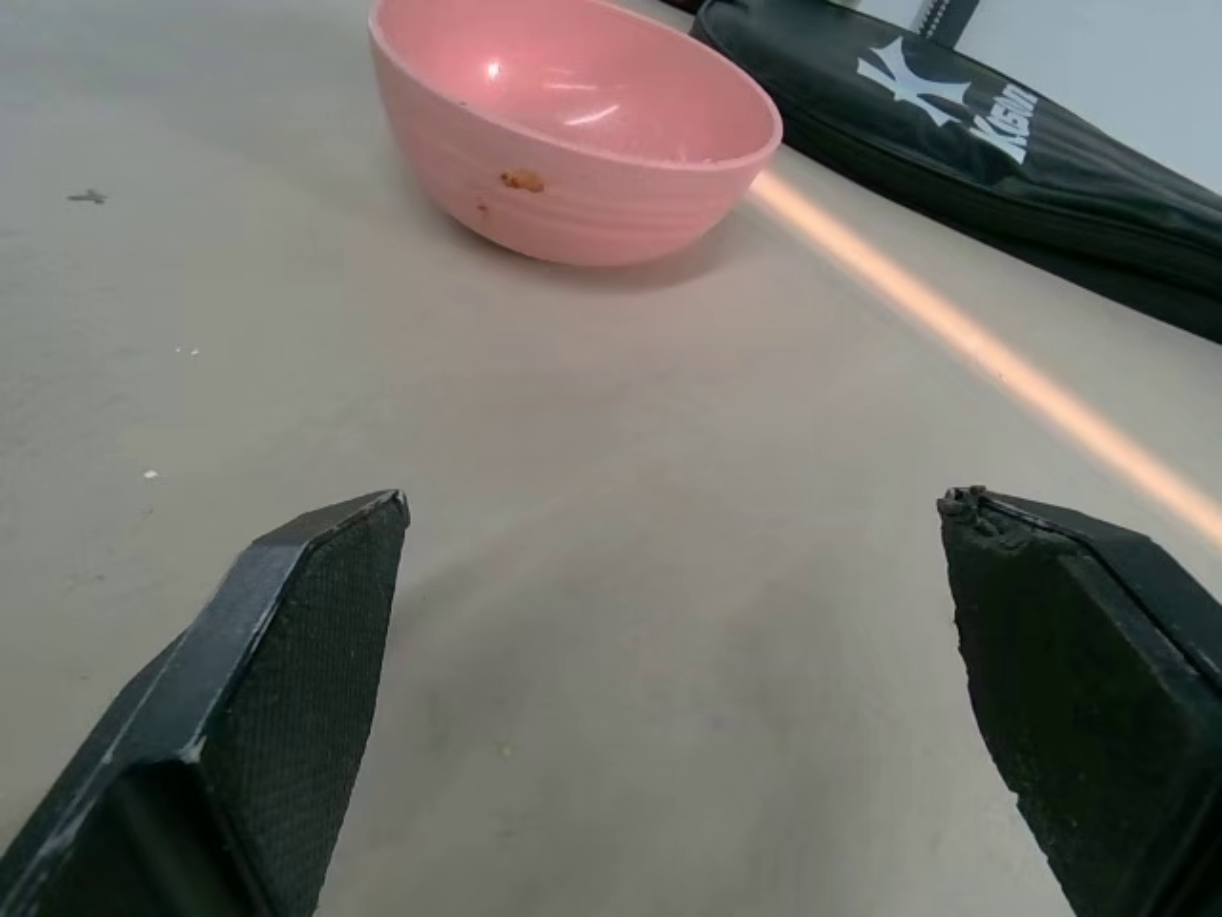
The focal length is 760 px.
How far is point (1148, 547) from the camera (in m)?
0.07
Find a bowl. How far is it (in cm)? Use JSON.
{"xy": [604, 172], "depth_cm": 20.3}
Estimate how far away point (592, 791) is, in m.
0.13
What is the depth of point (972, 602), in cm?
9.1
